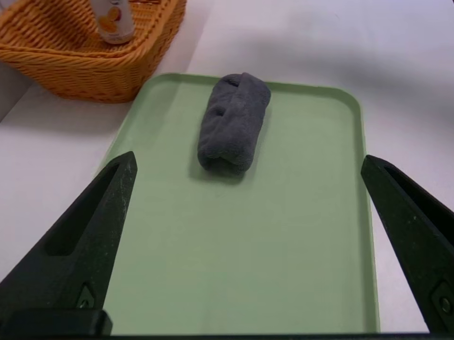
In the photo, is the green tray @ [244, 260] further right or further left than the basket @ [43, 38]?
right
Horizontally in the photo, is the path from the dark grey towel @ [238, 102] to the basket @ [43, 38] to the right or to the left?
left
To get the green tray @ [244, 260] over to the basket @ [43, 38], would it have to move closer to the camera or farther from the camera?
farther
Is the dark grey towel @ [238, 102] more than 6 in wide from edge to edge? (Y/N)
N
